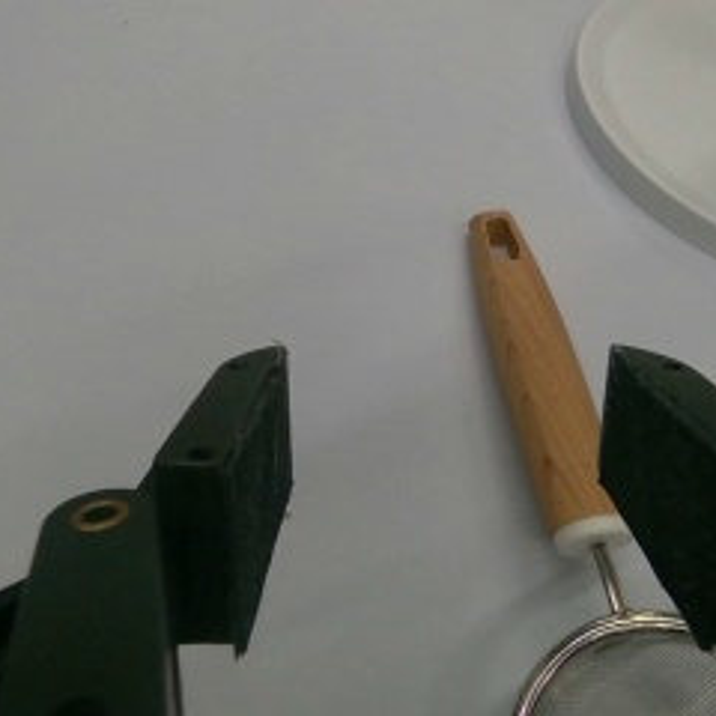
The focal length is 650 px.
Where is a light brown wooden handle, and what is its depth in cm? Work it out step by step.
Position in the image: (535, 353)
Opposite edges: (503, 378), (574, 356)
Size in the image = √((574 - 503)² + (378 - 356)²) = 74 px
Physical size ≈ 2.1 cm
Depth = focal length × physical size / size in the image = 650 × 2.1 / 74 = 18.4 cm
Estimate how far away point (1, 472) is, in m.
0.18
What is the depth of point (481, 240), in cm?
21.6
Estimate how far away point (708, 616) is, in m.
0.08
